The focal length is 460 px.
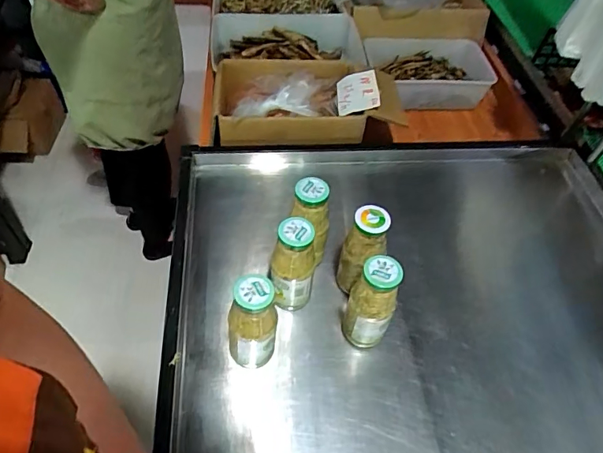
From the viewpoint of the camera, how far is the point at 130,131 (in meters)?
1.144

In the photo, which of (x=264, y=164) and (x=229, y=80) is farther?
(x=229, y=80)

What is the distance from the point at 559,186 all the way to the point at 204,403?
0.786 metres

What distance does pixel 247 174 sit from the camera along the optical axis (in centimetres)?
91.5

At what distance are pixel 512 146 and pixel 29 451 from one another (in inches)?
38.40

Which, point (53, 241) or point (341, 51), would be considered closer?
point (341, 51)

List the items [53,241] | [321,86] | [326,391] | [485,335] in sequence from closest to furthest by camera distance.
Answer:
[326,391], [485,335], [321,86], [53,241]

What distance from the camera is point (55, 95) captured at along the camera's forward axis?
5.897 feet

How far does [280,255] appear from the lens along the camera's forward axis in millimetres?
647

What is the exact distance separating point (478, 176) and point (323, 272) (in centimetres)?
40.0

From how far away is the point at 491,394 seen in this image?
65.8cm

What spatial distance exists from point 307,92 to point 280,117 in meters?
0.095

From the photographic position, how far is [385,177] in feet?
2.948

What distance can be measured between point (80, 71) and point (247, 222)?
0.546 m

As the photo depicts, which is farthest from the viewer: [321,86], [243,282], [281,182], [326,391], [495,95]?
[495,95]

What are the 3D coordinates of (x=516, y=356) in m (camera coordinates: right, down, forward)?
(0.329, 0.198, 0.707)

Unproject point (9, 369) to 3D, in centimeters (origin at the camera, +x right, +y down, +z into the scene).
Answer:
(-10.7, 5.3, 17.0)

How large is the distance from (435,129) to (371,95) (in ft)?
1.066

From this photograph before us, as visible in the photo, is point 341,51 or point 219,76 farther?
point 341,51

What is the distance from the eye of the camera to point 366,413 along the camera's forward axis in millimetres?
642

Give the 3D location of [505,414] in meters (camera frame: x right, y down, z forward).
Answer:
(0.282, 0.259, 0.637)

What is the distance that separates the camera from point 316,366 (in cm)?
68.5

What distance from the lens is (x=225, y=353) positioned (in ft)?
2.287
